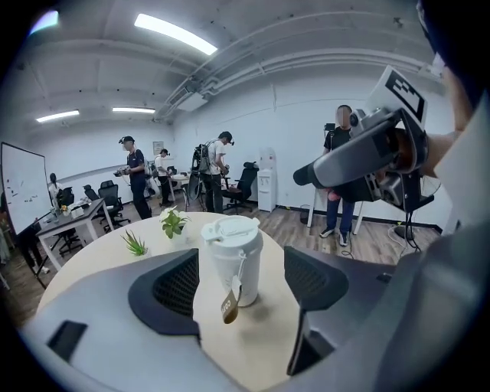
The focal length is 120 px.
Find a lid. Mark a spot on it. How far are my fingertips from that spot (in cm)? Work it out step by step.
Where the fingertips would meet: at (251, 247), depth ≈ 11.0 cm
Lid: at (230, 232), depth ≈ 14.8 cm
Forward = object depth - fingertip depth = 14.8 - 11.0 = 3.8 cm
Right of the fingertips ≈ -2.5 cm
Down from the fingertips ≈ -0.3 cm
Total distance = √(forward² + right² + down²) = √(3.8² + (-2.5)² + (-0.3)²) = 4.6 cm
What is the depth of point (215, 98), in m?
2.641
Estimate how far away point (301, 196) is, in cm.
213.0
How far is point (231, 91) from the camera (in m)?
2.352
